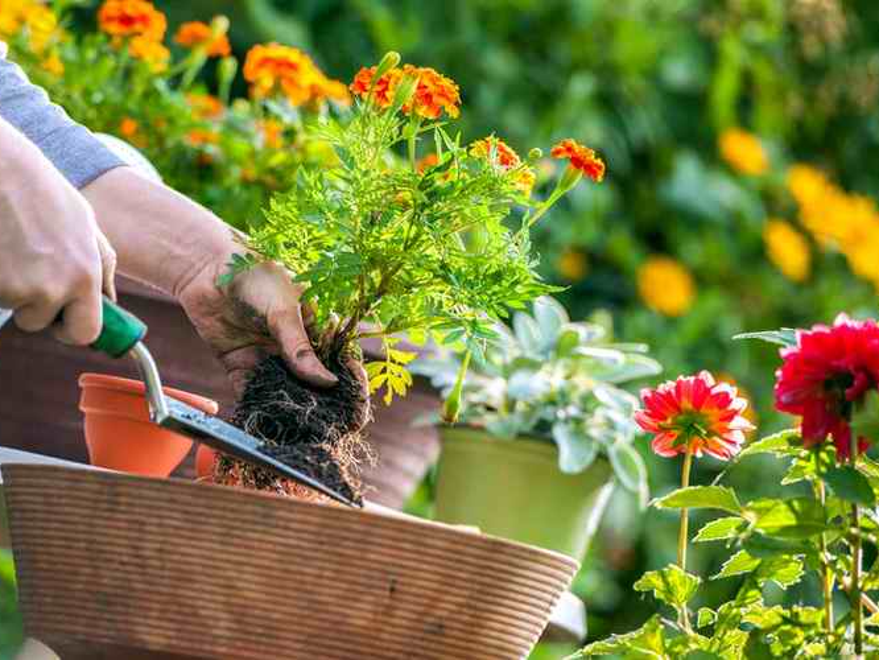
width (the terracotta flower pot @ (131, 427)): 0.09 metres
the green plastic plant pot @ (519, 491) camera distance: 2.30 metres
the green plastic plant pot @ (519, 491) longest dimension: 0.17 metres
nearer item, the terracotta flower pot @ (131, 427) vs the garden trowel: The garden trowel
